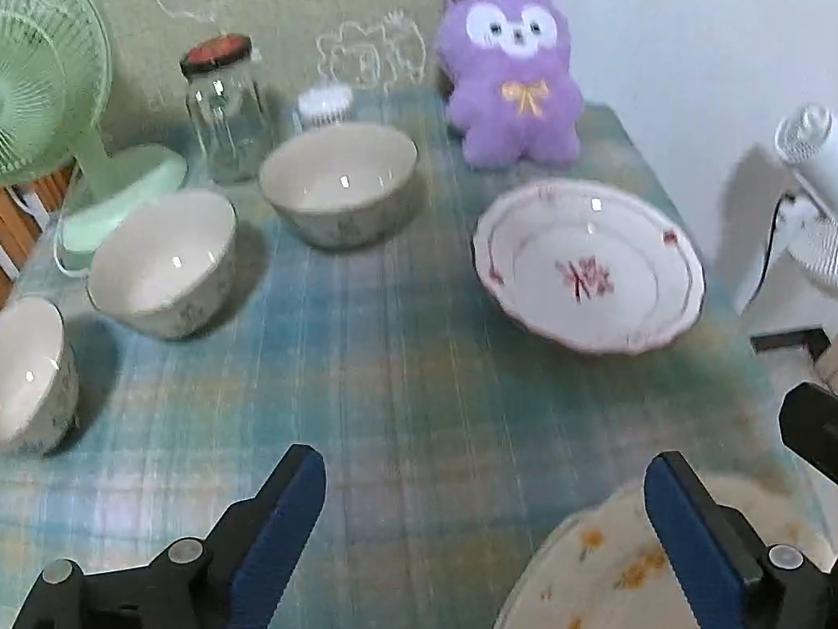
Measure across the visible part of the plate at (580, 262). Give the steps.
Physical size ≈ 17.4 cm
Edge pixels: (480, 219), (698, 313)
Size in the image = √((698 − 480)² + (313 − 219)²) = 237 px
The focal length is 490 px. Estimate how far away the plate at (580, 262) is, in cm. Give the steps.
Distance from the camera = focal length × physical size / size in the image = 490 × 17.4 / 237 = 36.0 cm
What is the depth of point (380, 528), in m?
0.26
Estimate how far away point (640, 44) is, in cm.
51.9
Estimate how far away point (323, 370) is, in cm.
31.8
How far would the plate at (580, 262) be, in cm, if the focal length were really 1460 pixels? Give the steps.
Distance from the camera = focal length × physical size / size in the image = 1460 × 17.4 / 237 = 107.2 cm
